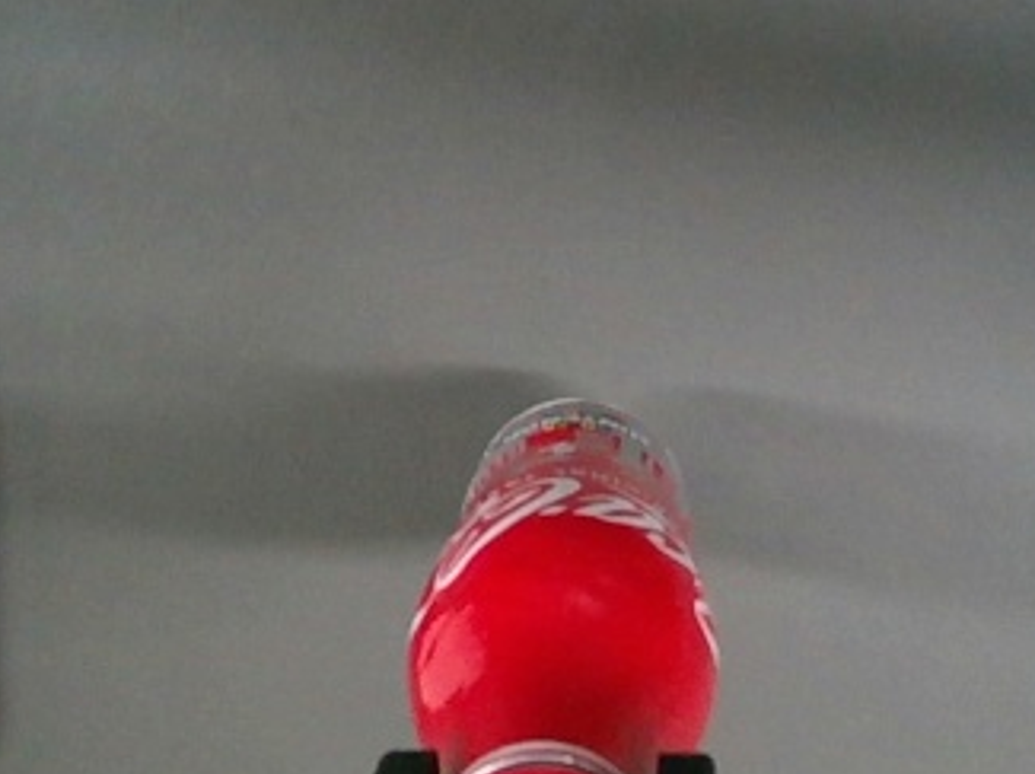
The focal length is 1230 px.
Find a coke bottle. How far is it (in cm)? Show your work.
Location: (562, 638)
Edge pixels: (418, 731), (702, 731)
Size in the image = 702 − 418 = 284 px
True size ≈ 4.3 cm
Distance = focal length × true size / size in the image = 1230 × 4.3 / 284 = 18.6 cm
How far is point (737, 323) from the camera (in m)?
0.357
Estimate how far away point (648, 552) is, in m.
0.196
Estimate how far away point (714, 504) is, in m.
0.374
